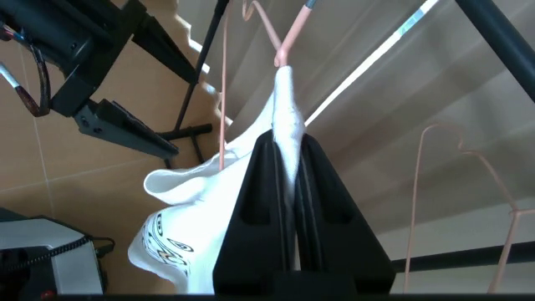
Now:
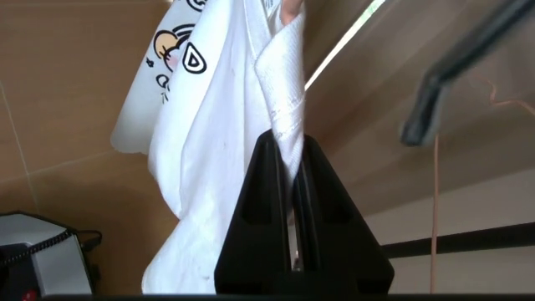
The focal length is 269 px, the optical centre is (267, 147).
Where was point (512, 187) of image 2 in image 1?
[479, 220]
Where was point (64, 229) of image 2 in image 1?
[83, 235]
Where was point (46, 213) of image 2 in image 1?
[61, 219]
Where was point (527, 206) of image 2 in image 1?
[491, 237]
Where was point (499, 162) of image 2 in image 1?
[469, 198]
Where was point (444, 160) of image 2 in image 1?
[426, 193]
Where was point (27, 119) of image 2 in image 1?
[50, 130]
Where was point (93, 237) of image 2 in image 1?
[106, 244]
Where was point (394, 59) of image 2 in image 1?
[386, 105]
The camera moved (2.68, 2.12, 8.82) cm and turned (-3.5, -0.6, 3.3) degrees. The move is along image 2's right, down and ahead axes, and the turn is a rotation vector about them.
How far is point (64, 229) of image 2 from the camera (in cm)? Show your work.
In image 1: (83, 235)
Lens distortion: small
With the camera's turn undone = (83, 235) rotated by (3.5, 0.6, -3.3) degrees = (95, 227)
Disparity in x = 95 − 64 = 31 px
Pixels from centre = 95 − 267 = -172 px
Depth = (focal length × move right − pixels from centre × move ahead) ÷ disparity = (269 × 2.68 − (-172) × 8.82) ÷ 31 = (720.92 − (-1517.04)) ÷ 31 = 2237.96 ÷ 31 = 72.2 cm
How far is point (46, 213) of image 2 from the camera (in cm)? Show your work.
In image 1: (61, 219)
Lens distortion: too large to triangulate
Depth ≈ 91.2 cm
